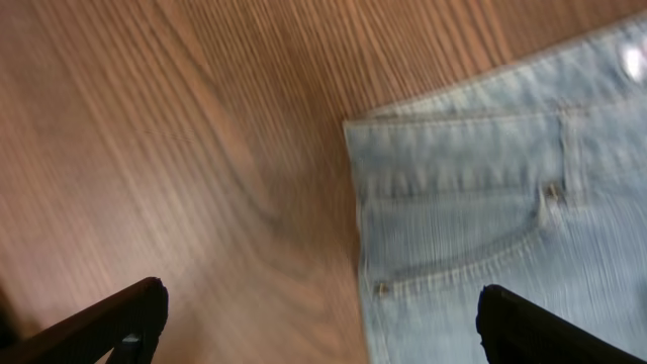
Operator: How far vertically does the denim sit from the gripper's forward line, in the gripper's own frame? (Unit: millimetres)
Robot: 3 mm up
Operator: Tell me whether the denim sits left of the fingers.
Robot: no
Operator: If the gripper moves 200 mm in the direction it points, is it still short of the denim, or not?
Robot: no
